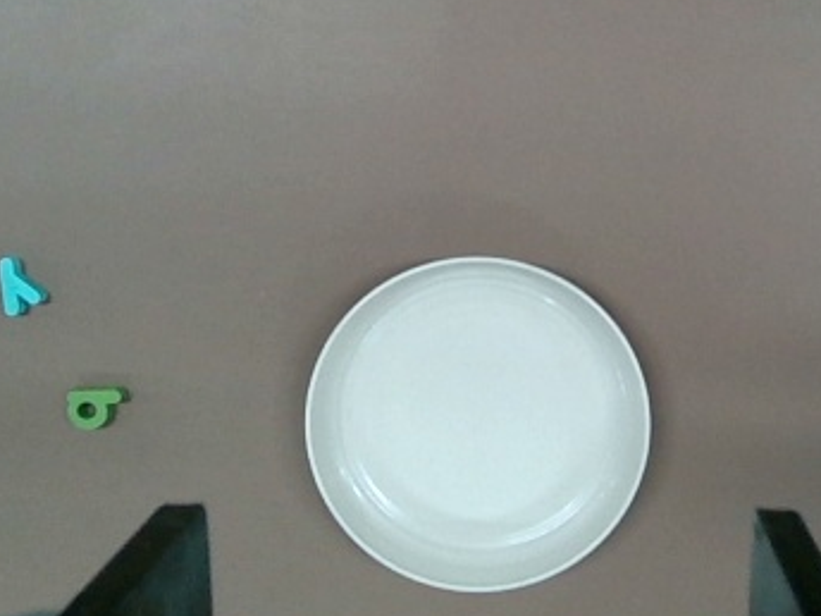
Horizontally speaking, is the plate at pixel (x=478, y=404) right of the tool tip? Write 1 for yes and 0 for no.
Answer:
0
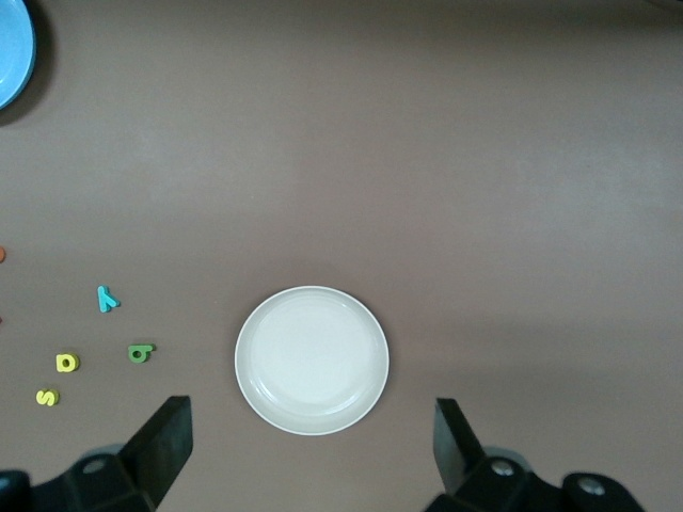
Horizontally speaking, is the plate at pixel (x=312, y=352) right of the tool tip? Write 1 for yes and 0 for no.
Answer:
0
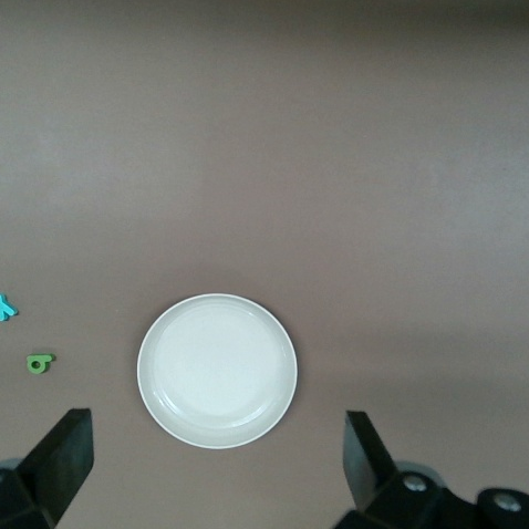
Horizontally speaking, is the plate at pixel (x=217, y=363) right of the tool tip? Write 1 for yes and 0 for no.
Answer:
0
